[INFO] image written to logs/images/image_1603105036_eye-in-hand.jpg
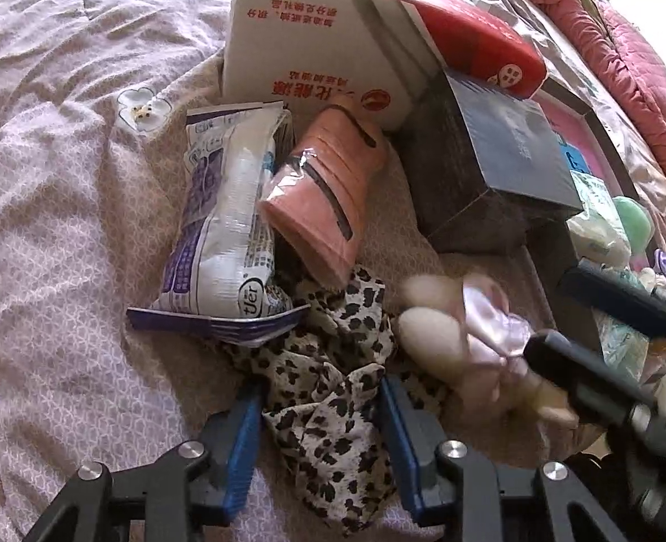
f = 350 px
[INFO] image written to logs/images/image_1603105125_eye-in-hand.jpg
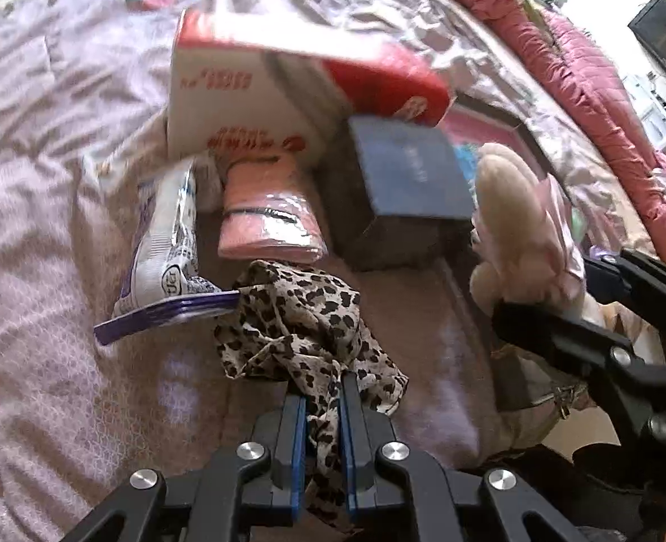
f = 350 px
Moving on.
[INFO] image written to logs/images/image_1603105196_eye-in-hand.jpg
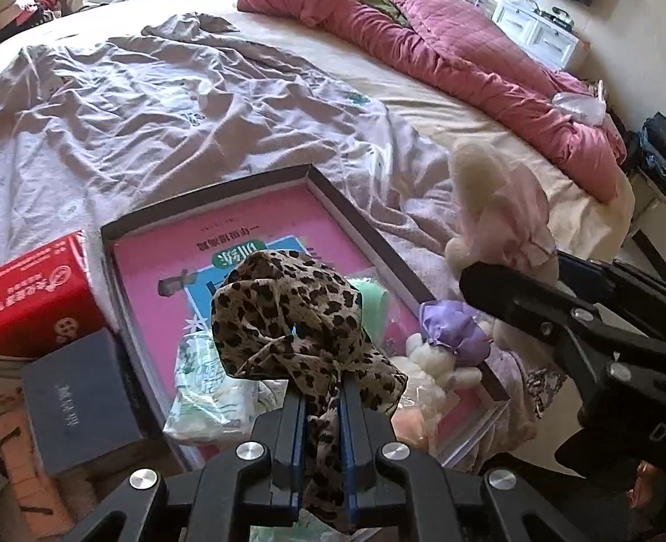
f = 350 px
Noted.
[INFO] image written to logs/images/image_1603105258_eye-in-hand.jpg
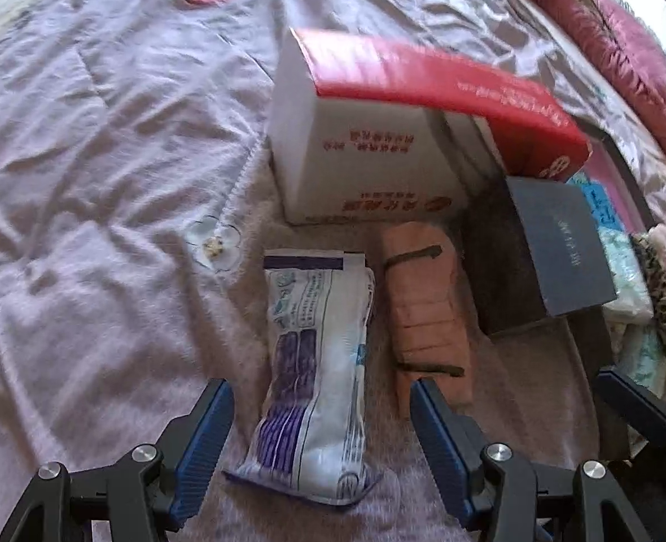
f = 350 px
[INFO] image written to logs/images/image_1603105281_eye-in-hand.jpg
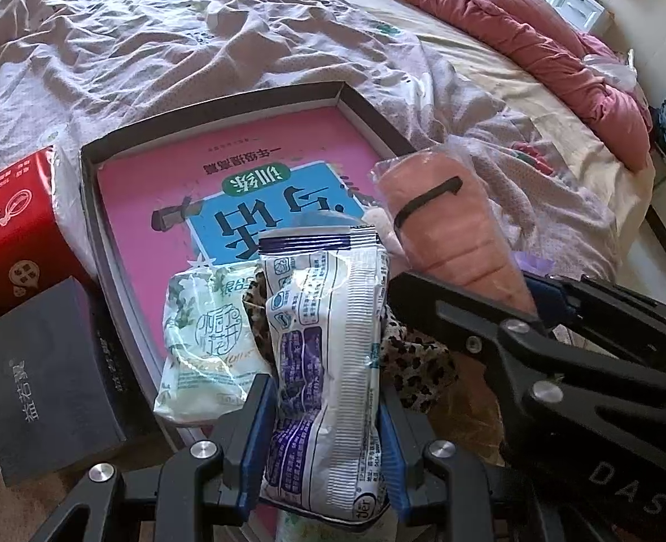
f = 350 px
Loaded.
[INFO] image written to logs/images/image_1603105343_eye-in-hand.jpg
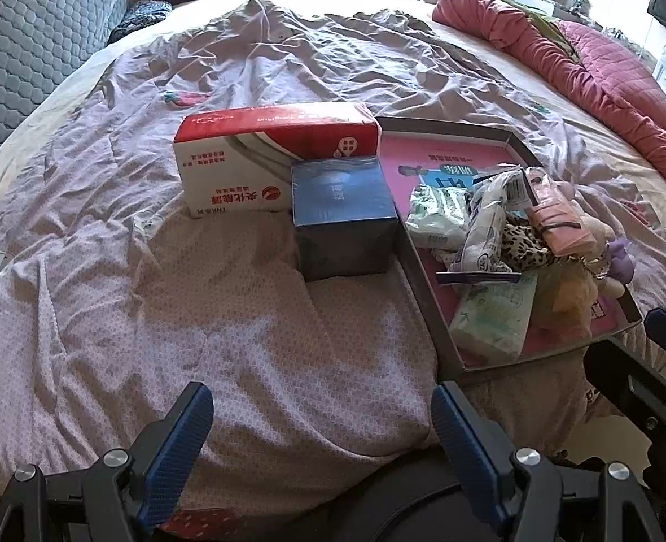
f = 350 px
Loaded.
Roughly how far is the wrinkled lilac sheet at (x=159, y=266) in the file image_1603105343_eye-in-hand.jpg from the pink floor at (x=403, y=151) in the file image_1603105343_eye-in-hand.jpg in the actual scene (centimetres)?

28.9

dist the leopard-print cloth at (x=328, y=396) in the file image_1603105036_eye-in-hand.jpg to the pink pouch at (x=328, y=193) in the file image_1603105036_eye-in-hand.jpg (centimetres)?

6.8

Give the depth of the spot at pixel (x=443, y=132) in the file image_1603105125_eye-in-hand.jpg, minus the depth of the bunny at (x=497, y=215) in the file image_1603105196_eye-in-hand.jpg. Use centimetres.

10.7

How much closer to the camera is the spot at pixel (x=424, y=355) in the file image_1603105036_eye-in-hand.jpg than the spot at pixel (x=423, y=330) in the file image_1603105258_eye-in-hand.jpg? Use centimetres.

4.2

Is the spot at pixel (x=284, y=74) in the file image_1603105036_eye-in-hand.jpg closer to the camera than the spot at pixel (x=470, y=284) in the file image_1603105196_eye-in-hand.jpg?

no

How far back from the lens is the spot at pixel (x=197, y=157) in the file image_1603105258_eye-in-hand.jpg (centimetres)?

17.3

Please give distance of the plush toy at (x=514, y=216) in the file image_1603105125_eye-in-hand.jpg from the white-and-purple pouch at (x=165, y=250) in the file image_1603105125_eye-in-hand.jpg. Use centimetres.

12.0

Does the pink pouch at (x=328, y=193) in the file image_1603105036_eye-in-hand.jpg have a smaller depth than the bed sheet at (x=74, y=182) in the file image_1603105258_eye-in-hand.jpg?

yes

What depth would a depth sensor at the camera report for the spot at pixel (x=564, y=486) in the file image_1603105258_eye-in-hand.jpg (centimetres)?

5.9

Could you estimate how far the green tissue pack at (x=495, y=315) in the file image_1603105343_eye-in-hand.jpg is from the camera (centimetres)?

21.5

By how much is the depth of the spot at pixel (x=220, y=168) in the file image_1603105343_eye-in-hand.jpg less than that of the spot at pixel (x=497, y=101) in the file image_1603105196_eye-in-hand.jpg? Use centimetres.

36.8

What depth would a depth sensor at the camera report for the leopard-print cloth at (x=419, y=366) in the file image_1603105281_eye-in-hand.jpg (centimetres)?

12.4

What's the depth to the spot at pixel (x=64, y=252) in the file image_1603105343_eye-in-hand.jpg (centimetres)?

26.0

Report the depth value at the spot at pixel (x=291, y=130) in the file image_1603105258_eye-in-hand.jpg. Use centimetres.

14.7

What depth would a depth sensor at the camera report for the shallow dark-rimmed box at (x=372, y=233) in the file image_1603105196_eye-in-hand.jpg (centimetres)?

31.8

